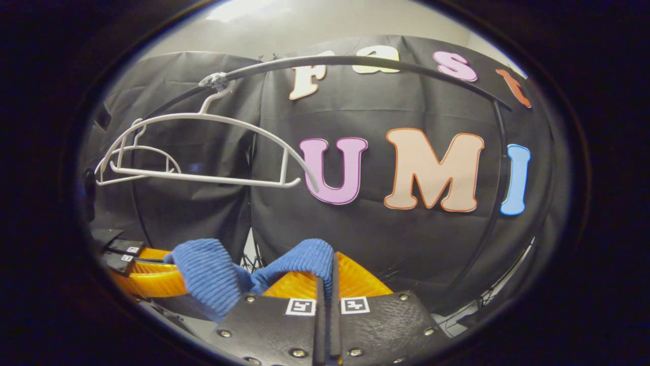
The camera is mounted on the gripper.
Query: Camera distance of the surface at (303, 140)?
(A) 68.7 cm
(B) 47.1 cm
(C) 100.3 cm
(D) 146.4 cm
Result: (A) 68.7 cm
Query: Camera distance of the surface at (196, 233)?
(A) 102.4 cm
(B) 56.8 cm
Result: (B) 56.8 cm
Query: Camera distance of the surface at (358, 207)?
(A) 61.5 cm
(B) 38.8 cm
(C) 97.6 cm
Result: (A) 61.5 cm
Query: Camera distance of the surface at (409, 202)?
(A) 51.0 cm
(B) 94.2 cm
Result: (A) 51.0 cm
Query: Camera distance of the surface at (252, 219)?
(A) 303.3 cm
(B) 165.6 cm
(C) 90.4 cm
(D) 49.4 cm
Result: (C) 90.4 cm
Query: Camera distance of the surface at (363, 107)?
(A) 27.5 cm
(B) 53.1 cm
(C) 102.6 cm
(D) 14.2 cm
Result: (B) 53.1 cm
